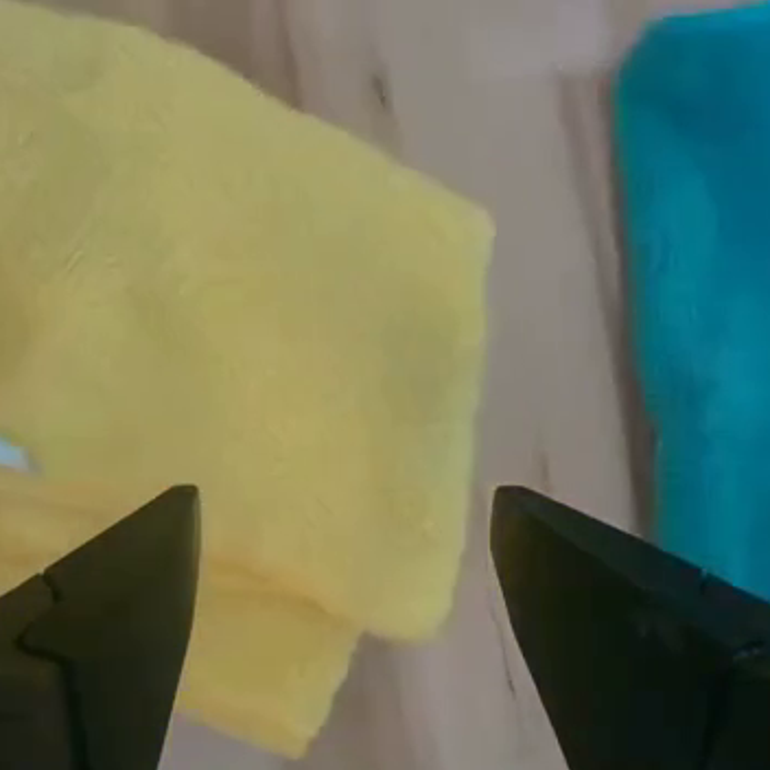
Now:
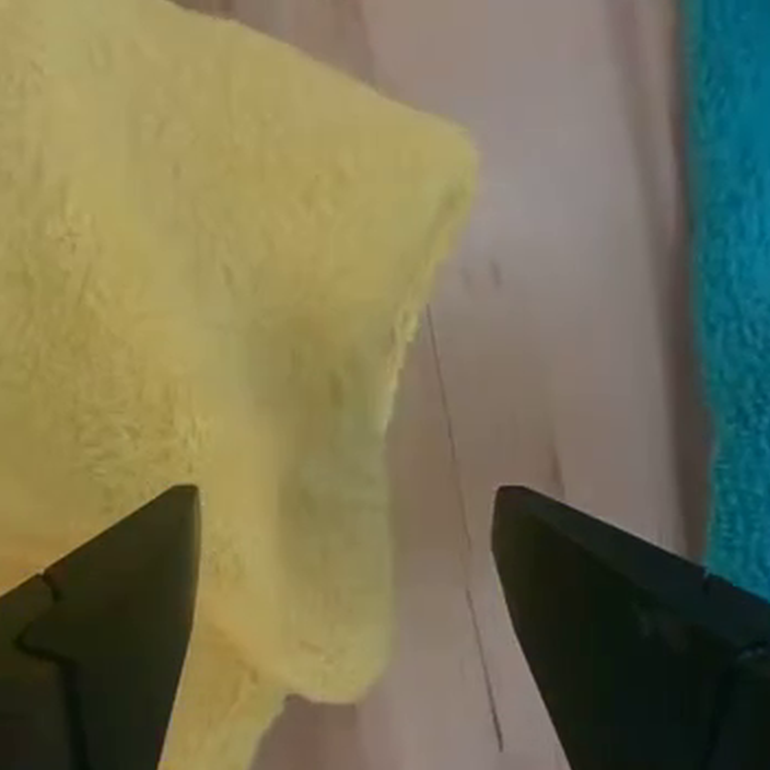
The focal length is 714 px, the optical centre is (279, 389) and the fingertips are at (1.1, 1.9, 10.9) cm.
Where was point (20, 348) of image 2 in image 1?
[145, 360]
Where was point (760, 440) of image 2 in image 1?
[689, 444]
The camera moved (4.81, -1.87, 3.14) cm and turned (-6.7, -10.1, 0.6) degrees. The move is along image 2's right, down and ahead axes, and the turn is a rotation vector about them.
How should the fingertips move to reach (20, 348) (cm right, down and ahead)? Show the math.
In image 1: (145, 360)
Lens distortion: small
Corrected for the turn = (145, 360) rotated by (6.7, 10.1, -0.6) degrees = (271, 277)
Parallax in x = 271 - 20 = 251 px
Pixels from centre = 271 - 279 = -8 px
Depth = (focal length * move right - pixels from centre * move ahead) / parallax = (714 * 4.81 - (-8) * 3.14) / 251 = (3434.34 - (-25.12)) / 251 = 3459.46 / 251 = 13.8 cm
Right of the camera = (x - centre x) * depth / focal length = (20 - 279) * 13.8 / 714 = -5.0 cm
Down from the camera = (y - centre y) * depth / focal length = (348 - 389) * 13.8 / 714 = -0.8 cm
From the fingertips = (right, down, depth) - fingertips = (-5.0, -0.8, 13.8) - (1.1, 1.9, 10.9) = (-6.1, -2.7, 2.9) cm
Between the fingers? no
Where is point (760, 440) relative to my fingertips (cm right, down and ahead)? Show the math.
In image 1: (689, 444)
Lens distortion: small
Corrected for the turn = (689, 444) rotated by (6.7, 10.1, -0.6) degrees = (877, 356)
Parallax in x = 877 - 760 = 117 px
Pixels from centre = 877 - 279 = 598 px
Depth = (focal length * move right - pixels from centre * move ahead) / parallax = (714 * 4.81 - 598 * 3.14) / 117 = (3434.34 - 1877.72) / 117 = 1556.62 / 117 = 13.3 cm
Right of the camera = (x - centre x) * depth / focal length = (760 - 279) * 13.3 / 714 = 9.0 cm
Down from the camera = (y - centre y) * depth / focal length = (440 - 389) * 13.3 / 714 = 1.0 cm
From the fingertips = (right, down, depth) - fingertips = (9.0, 1.0, 13.3) - (1.1, 1.9, 10.9) = (7.9, -0.9, 2.4) cm
Between the fingers? no
